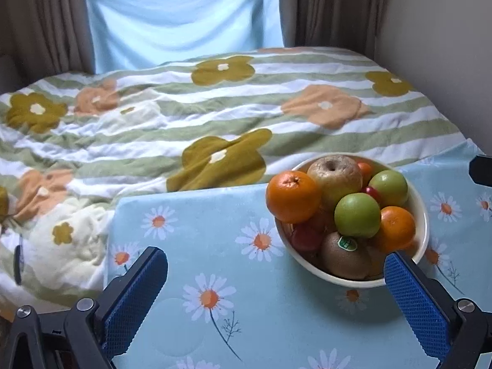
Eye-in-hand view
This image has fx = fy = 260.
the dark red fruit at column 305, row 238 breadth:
33 mm.
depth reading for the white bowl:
315 mm.
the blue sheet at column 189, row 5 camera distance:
1129 mm.
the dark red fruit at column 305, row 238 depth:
266 mm.
